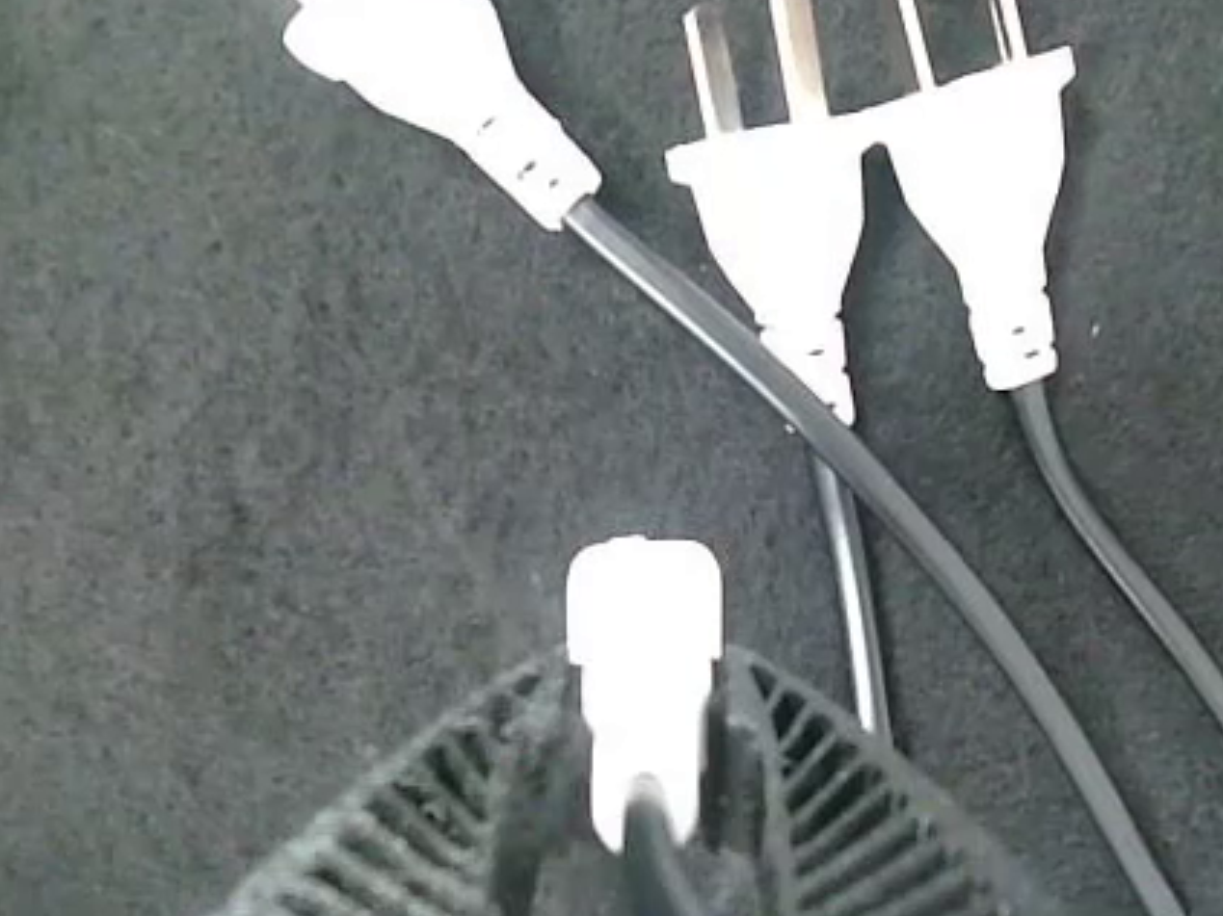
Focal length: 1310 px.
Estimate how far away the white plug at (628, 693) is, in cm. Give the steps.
Real size ≈ 1.3 cm
Opposite edges: (579, 693), (712, 693)
Size in the image = 712 - 579 = 133 px
Depth = focal length × real size / size in the image = 1310 × 1.3 / 133 = 12.8 cm
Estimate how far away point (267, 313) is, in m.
0.175
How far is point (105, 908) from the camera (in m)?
0.194
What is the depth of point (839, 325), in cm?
16.8
